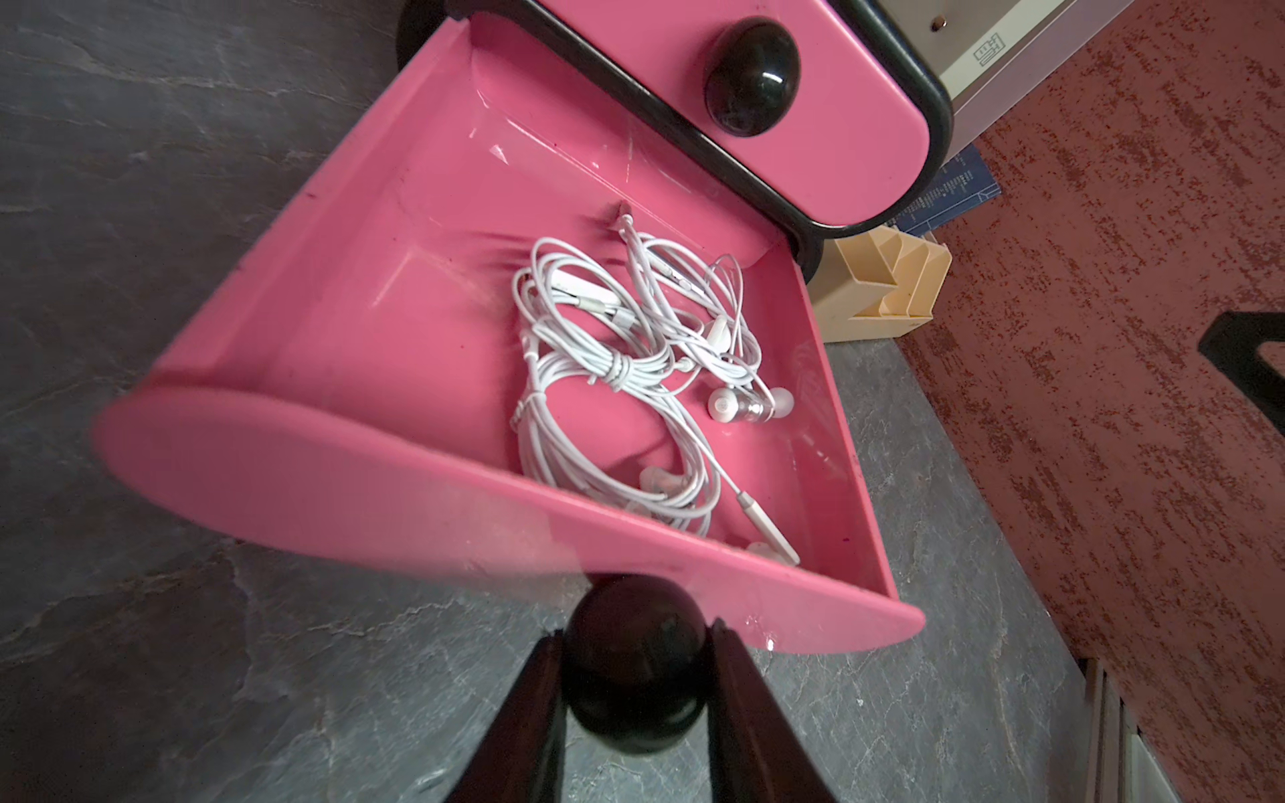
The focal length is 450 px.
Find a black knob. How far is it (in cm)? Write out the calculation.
Pixel: (751, 81)
Edge pixels: (709, 69), (798, 85)
Apparent size = sqrt((798 - 709)^2 + (85 - 69)^2) = 90 px
Physical size ≈ 2.5 cm
Depth = focal length * physical size / apparent size = 450 * 2.5 / 90 = 12.5 cm
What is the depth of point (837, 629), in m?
0.117
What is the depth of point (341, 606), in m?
0.156
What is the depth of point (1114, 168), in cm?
47.2
